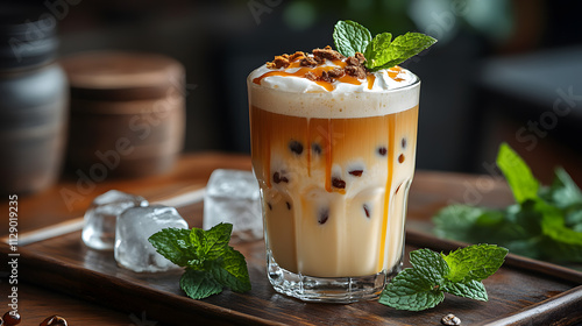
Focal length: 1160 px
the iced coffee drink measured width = 7.7 centimeters.
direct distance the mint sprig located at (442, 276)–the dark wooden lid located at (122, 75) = 36.3 centimeters.
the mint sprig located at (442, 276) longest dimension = 6.5 centimeters.
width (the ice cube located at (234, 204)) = 3.5 centimeters.
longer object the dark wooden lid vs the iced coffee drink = The iced coffee drink.
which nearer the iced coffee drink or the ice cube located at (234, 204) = The iced coffee drink.
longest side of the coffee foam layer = 7.9 centimeters.
